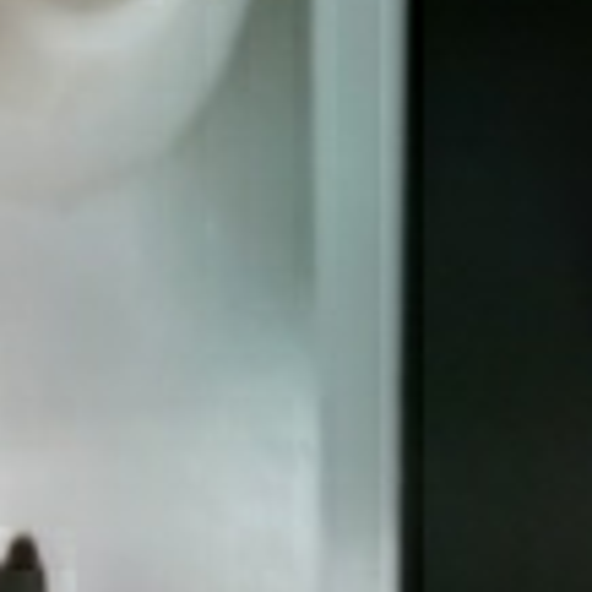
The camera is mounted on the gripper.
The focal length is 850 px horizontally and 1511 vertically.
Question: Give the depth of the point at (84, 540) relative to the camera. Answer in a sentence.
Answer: The point at (84, 540) lies at roughly 10.2 centimeters from the camera.

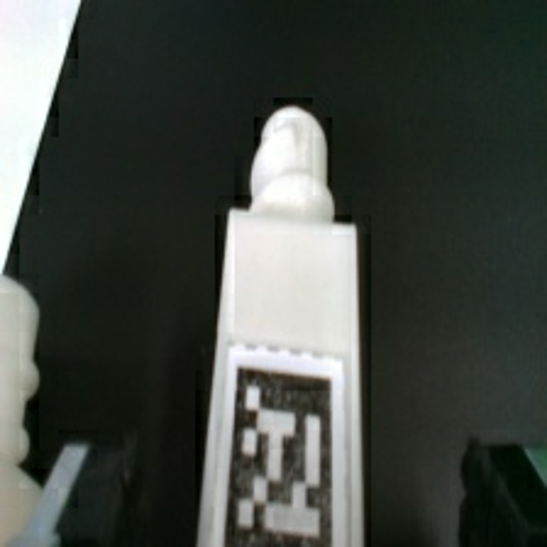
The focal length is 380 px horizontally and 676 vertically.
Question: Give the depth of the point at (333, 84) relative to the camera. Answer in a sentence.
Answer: The point at (333, 84) lies at roughly 15.0 centimeters from the camera.

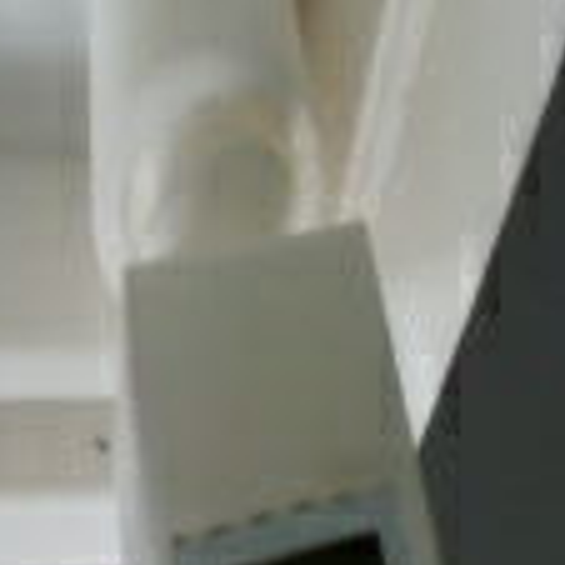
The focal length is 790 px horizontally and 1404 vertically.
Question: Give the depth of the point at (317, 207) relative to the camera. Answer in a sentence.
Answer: The point at (317, 207) lies at roughly 11.4 centimeters from the camera.

